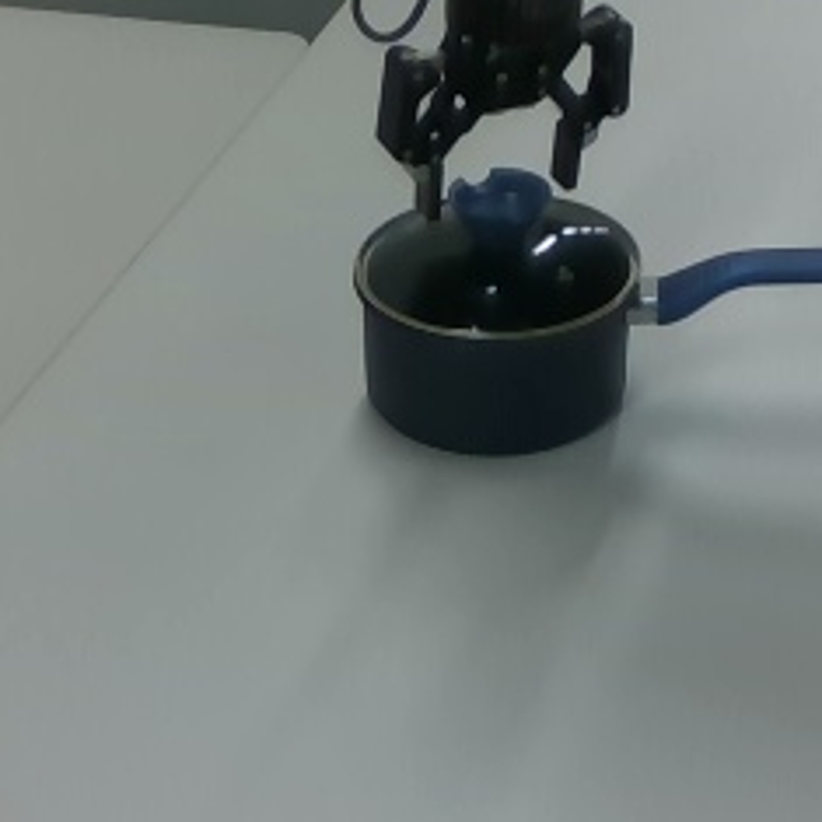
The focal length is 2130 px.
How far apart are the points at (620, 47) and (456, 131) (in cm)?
10.6
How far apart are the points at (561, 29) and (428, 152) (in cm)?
10.1
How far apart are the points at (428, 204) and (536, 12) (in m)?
0.14
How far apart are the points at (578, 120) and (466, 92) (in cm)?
7.9
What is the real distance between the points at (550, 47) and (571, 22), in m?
0.03
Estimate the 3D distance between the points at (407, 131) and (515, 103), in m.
0.07
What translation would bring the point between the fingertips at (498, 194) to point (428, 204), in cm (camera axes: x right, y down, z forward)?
-4.3, 1.0, -2.4
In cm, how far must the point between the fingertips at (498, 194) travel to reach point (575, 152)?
5.0
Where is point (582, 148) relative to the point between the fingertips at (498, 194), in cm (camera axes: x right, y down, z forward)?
4.8, -2.6, -0.6
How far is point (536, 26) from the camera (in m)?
1.14
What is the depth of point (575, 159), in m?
1.24
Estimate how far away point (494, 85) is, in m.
1.17
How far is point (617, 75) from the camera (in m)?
1.21
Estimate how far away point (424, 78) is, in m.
1.16
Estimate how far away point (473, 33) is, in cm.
114.9
